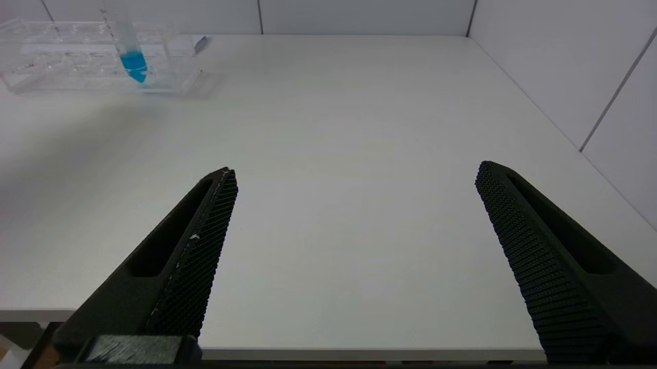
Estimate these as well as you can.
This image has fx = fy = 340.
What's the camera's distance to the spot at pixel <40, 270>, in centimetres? roughly 27.0 centimetres
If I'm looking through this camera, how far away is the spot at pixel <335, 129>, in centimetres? roughly 42.2 centimetres
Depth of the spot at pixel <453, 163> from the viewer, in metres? roughly 0.371 metres
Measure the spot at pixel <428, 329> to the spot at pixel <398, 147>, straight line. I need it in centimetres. roughly 21.7 centimetres
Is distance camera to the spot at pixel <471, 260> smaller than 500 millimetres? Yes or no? yes
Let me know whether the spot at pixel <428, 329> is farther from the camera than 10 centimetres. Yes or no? yes
